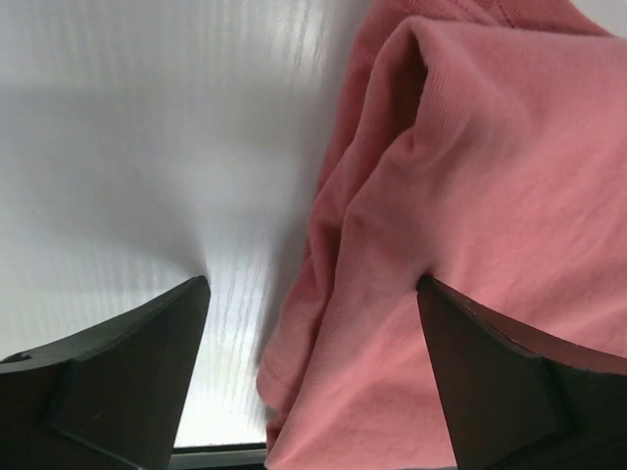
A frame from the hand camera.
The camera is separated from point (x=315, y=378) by 14.8 cm.
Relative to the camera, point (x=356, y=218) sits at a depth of 12.0 cm.
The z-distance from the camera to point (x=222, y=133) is 11.9 cm.
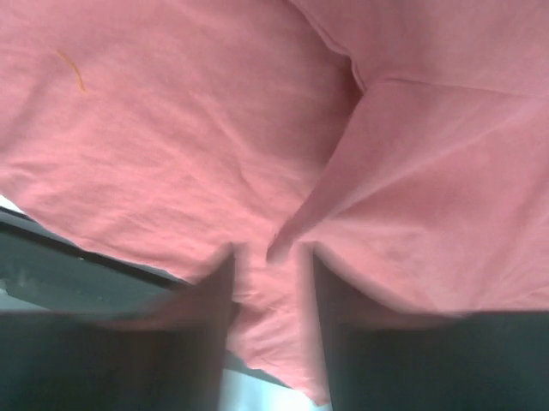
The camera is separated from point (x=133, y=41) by 16.7 cm.
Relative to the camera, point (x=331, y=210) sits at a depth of 19.5 cm.
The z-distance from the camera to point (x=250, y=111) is 18.2 cm.
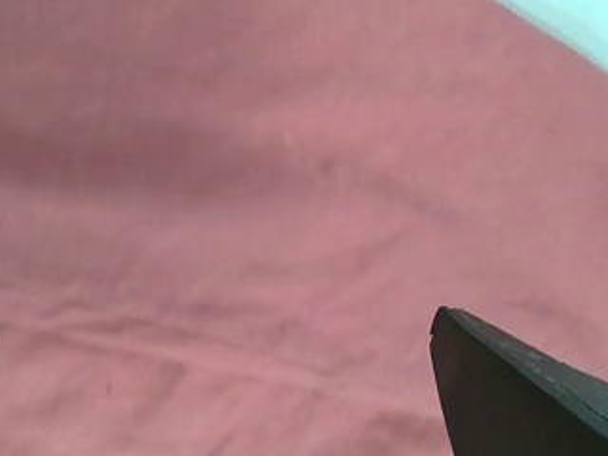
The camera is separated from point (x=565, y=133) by 24.6 cm.
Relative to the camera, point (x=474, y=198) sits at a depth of 24.2 cm.
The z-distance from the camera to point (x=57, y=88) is 17.2 cm.
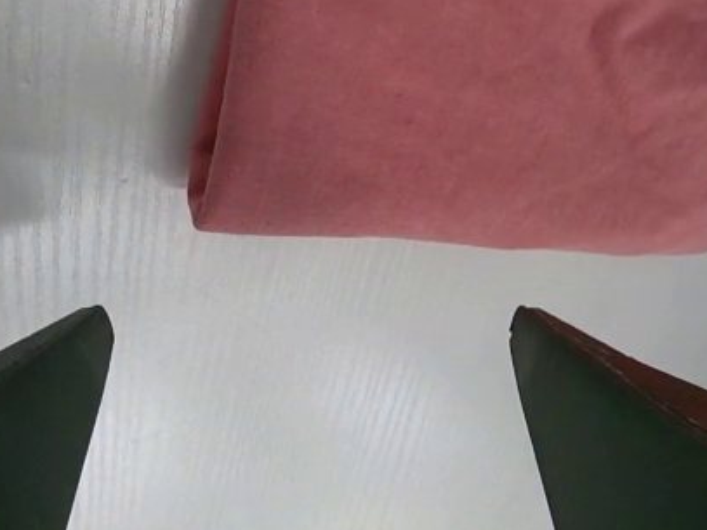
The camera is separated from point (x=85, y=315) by 13.5 cm.
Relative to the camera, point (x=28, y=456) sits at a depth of 10.7 cm.
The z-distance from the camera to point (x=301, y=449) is 25.4 cm.
